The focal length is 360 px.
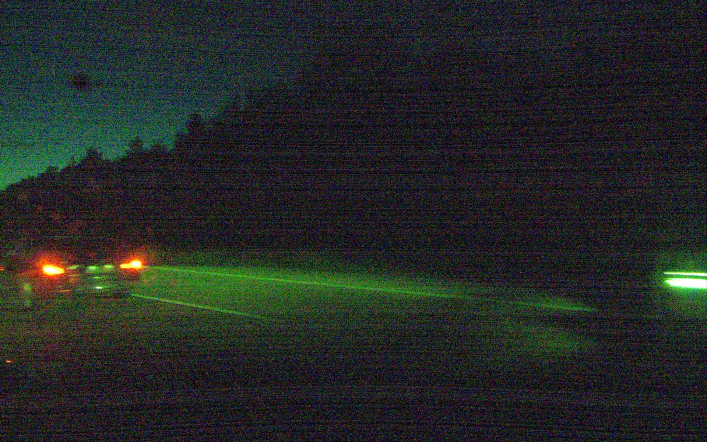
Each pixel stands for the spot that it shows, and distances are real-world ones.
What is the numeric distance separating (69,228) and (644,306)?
48261mm

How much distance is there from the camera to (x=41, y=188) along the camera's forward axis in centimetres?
7370

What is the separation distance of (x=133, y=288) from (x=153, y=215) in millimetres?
29958

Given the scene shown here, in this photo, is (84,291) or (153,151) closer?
(84,291)

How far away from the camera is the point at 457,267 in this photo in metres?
12.9

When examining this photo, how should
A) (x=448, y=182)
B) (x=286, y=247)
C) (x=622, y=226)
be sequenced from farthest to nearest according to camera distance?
1. (x=448, y=182)
2. (x=286, y=247)
3. (x=622, y=226)

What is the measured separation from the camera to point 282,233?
21.3 m

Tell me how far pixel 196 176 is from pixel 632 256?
147 ft

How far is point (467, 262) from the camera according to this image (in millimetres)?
12709

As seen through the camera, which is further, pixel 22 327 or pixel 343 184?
pixel 343 184

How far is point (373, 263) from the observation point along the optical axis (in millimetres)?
14567

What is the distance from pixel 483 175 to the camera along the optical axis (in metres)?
20.2

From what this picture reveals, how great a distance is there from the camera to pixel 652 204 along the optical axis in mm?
12931

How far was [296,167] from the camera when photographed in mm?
29617

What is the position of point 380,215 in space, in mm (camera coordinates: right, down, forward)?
(1362, -599, 18707)

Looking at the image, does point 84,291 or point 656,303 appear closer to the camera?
point 84,291

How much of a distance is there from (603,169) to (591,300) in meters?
11.7

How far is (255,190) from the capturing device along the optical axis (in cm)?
2992

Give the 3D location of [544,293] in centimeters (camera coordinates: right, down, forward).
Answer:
(469, 155, 892)

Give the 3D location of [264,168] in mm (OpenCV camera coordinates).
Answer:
(-7822, -4955, 31666)

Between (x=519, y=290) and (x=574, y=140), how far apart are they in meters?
13.9

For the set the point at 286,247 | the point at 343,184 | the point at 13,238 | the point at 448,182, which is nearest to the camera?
the point at 286,247

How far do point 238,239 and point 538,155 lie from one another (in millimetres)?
17927
